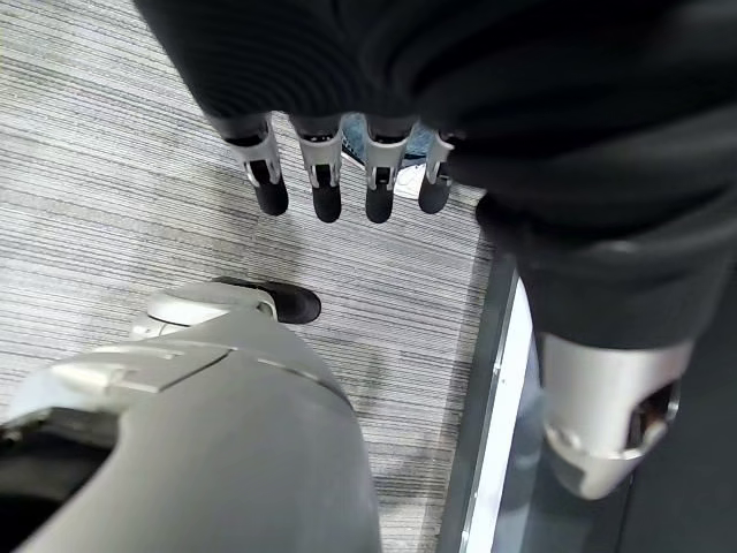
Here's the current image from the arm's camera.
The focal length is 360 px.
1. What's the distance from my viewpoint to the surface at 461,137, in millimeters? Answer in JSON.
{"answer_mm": 63}
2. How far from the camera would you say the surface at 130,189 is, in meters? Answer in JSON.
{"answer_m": 0.532}
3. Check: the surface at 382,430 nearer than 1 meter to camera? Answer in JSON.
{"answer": true}
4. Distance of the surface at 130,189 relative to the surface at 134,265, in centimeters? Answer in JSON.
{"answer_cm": 11.1}
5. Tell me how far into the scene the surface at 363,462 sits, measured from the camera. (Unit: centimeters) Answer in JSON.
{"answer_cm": 15.4}
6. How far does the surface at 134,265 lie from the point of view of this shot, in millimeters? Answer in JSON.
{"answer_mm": 535}
